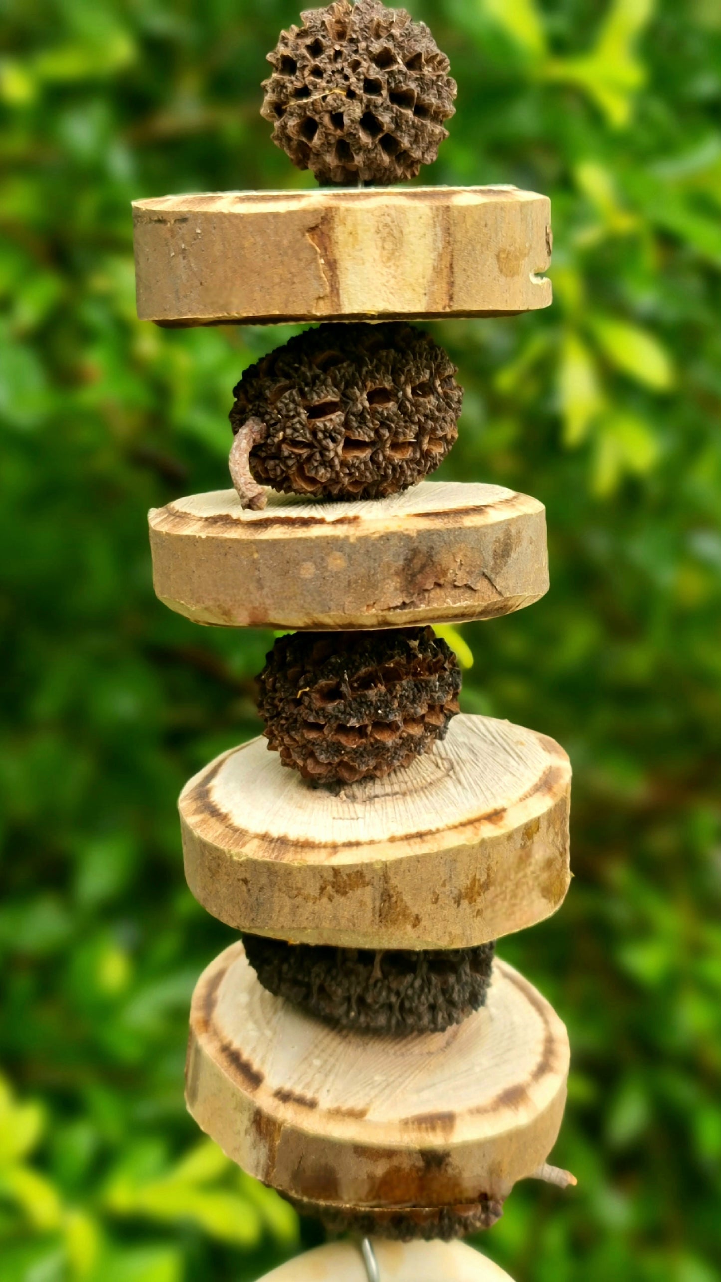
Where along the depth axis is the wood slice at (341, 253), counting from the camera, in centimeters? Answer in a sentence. The camera is separated from the wood slice at (341, 253) by 20.9 cm.
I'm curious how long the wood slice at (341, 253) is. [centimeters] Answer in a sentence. Based on the photo, the length of the wood slice at (341, 253) is estimated at 4.6 cm.
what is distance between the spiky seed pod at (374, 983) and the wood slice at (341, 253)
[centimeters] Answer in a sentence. The distance separating the spiky seed pod at (374, 983) and the wood slice at (341, 253) is roughly 9.1 cm.
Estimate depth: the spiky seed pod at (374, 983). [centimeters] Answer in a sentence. From the viewpoint of this photo, the spiky seed pod at (374, 983) is 23.7 cm away.
